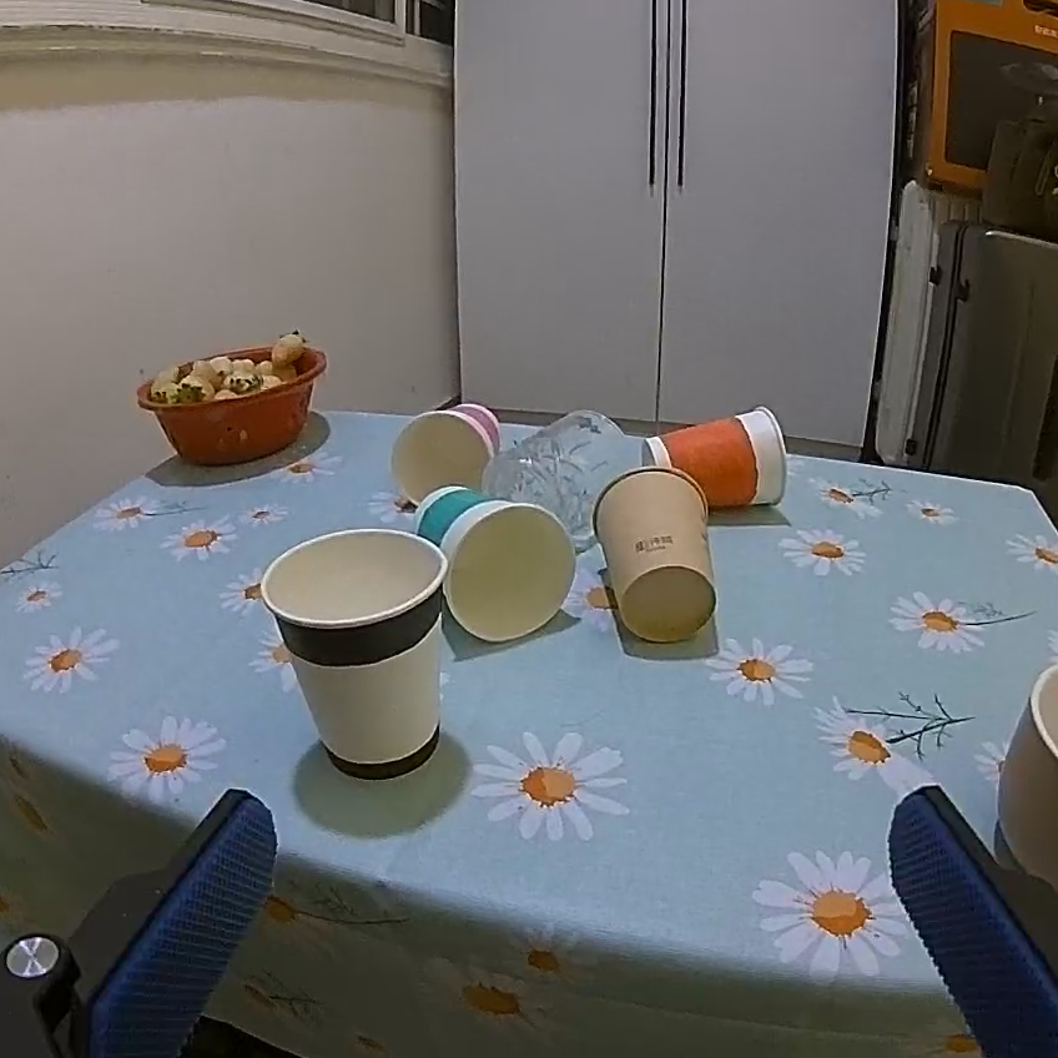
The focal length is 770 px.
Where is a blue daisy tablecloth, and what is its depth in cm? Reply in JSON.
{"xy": [713, 759], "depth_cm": 33.6}
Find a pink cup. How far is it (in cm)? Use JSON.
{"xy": [444, 449], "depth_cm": 53.1}
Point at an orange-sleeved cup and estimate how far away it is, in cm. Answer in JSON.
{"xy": [725, 459], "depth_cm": 51.8}
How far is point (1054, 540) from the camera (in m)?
0.525
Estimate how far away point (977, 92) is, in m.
1.032
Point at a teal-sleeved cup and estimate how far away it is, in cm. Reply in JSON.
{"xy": [497, 565], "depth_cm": 39.5}
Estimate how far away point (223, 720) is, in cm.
35.0
